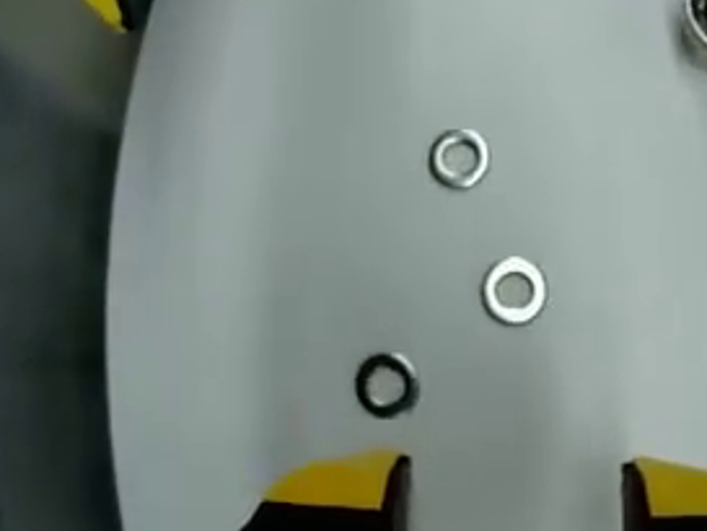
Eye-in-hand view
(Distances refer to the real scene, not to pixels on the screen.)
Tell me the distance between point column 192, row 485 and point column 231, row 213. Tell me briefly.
Somewhere around 3.6 inches.
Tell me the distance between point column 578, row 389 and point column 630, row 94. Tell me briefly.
Somewhere around 3.9 inches.
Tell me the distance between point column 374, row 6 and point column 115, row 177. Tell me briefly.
Somewhere around 4.7 inches.
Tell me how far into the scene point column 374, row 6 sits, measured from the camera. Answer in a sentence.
I'd say 7.4 inches.
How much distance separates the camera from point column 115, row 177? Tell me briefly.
7.9 inches from the camera.
